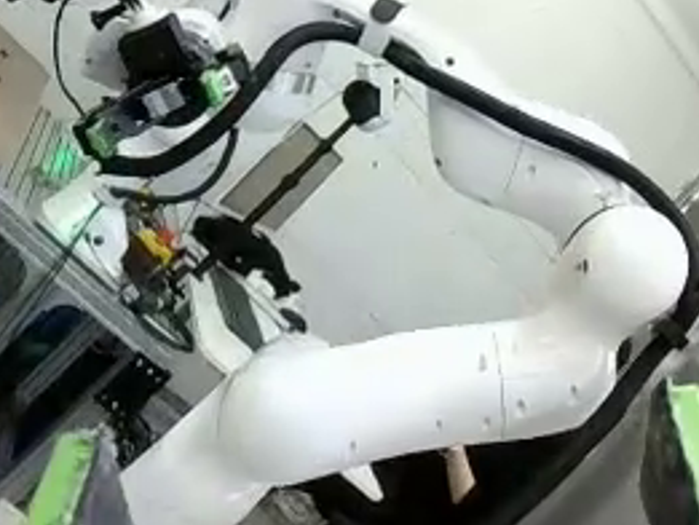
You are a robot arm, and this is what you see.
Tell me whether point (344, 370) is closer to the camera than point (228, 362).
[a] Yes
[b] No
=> [a]
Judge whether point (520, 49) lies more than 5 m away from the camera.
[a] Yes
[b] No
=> [b]
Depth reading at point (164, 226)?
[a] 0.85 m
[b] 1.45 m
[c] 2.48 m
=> [c]
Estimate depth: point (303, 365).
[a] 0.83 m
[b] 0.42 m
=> [a]
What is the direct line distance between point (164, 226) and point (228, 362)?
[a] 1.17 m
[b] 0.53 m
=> [b]
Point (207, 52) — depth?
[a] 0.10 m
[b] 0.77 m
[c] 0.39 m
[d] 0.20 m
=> [b]
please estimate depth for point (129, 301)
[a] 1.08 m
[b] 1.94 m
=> [b]
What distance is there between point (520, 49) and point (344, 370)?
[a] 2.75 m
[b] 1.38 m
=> [a]
